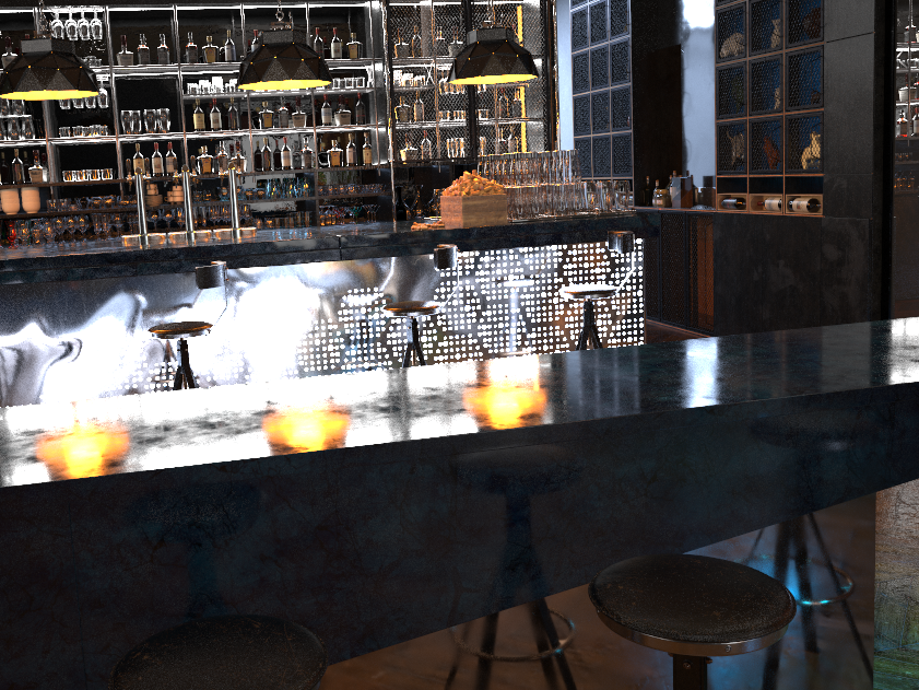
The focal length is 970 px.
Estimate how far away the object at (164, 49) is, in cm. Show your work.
Edges: (162, 33), (163, 66)
Actual size ≈ 28.2 cm
Size in pixels = √((163 - 162)² + (66 - 33)²) = 33 px
Depth = focal length · actual size / size in pixels = 970 · 28.2 / 33 = 828.9 cm
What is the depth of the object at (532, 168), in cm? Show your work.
Edges: (532, 151), (532, 184)
Actual size ≈ 20.7 cm
Size in pixels = 184 - 151 = 33 px
Depth = focal length · actual size / size in pixels = 970 · 20.7 / 33 = 608.5 cm
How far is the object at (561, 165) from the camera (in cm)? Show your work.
Edges: (561, 150), (561, 184)
Actual size ≈ 21.2 cm
Size in pixels = 184 - 150 = 34 px
Depth = focal length · actual size / size in pixels = 970 · 21.2 / 34 = 604.8 cm
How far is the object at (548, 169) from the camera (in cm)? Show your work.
Edges: (550, 151), (547, 183)
Actual size ≈ 20.6 cm
Size in pixels = √((550 - 547)² + (183 - 151)²) = 32 px
Depth = focal length · actual size / size in pixels = 970 · 20.6 / 32 = 624.4 cm
